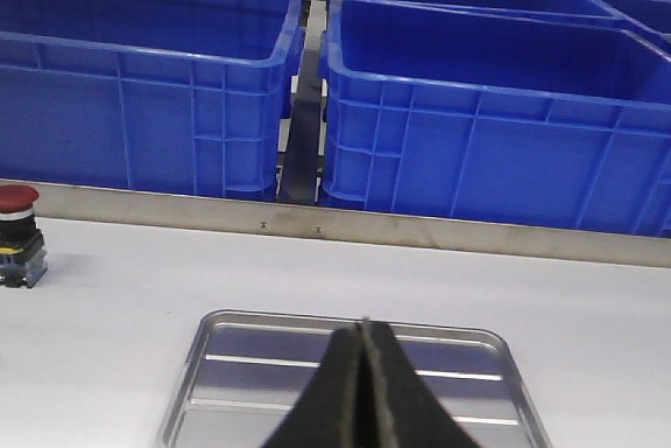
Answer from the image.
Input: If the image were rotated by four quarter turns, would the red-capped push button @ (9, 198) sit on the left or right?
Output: Left
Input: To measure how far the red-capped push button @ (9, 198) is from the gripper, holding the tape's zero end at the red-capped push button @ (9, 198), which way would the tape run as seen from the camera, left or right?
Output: Right
